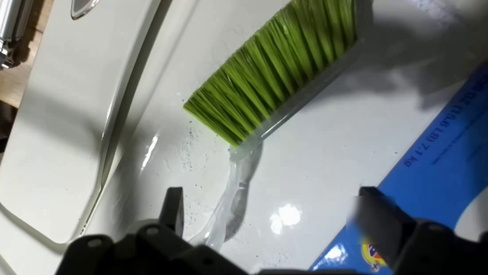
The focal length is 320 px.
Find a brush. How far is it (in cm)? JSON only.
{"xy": [306, 36], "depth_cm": 21.0}
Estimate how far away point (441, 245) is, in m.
0.103
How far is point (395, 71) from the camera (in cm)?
25.2
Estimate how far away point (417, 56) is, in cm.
24.7
